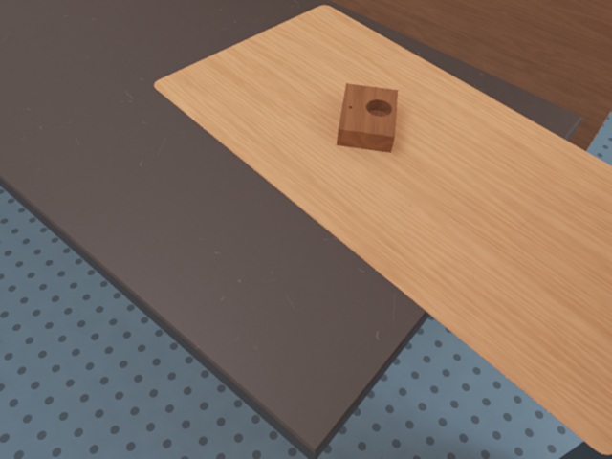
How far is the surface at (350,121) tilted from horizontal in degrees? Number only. 0
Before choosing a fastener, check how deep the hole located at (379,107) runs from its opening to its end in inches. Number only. 0.6
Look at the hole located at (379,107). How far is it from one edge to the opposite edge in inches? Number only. 1.2
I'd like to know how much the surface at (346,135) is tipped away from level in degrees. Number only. 89
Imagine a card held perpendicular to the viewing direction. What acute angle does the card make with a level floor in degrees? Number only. 39
